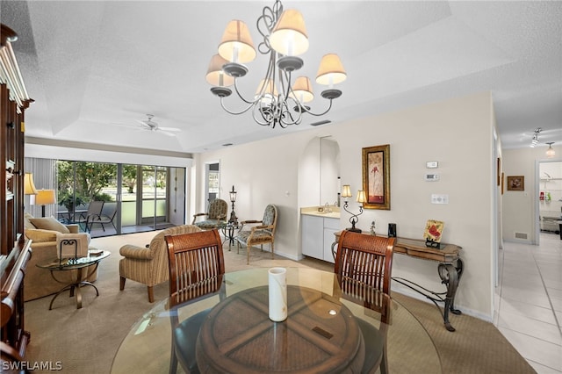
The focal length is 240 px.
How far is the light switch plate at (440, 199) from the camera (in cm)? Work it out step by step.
Opposite edges: (430, 199), (448, 199)
True span ≈ 21.2 cm
Span in pixels = 448 - 430 = 18 px
Depth = focal length × true span / span in pixels = 240 × 21.2 / 18 = 282.7 cm
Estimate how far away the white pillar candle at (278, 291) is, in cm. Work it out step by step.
Opposite edges: (278, 266), (278, 322)
True span ≈ 29.8 cm
Span in pixels = 322 - 266 = 56 px
Depth = focal length × true span / span in pixels = 240 × 29.8 / 56 = 127.7 cm
